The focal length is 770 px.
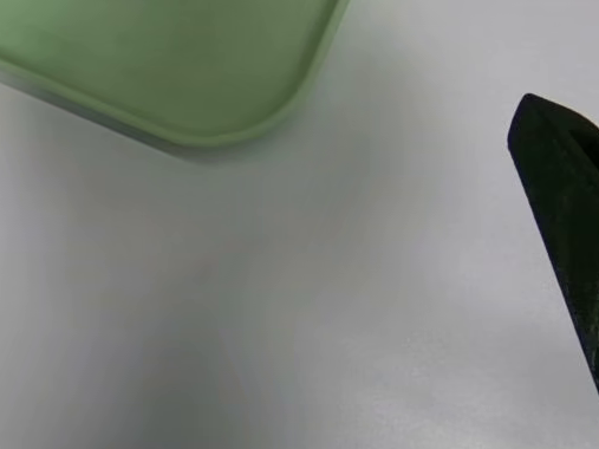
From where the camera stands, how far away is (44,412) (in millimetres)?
236

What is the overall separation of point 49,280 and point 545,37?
6.68 inches

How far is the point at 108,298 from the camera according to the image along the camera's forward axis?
9.35 inches

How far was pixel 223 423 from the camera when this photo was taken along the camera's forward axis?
0.775ft

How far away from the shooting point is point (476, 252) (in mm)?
240

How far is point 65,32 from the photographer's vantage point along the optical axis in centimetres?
24.0

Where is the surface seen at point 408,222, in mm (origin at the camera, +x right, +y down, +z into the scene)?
(31, -1, 240)

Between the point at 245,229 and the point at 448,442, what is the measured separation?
0.08 m

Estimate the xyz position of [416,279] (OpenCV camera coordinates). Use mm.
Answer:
(33, 16, 239)

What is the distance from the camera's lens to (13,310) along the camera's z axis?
0.778 feet

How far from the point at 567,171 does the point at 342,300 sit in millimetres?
138

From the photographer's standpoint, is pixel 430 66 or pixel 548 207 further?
pixel 430 66

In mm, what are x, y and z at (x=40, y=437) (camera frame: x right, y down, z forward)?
(-81, 67, 235)

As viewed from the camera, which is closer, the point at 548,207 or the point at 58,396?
the point at 548,207

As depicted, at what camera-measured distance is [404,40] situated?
243 millimetres

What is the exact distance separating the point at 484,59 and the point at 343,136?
1.90 inches

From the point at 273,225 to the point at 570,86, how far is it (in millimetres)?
97

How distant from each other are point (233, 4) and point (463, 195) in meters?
0.09

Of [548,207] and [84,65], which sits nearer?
[548,207]

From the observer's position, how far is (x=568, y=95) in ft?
0.80

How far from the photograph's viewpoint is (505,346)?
239mm
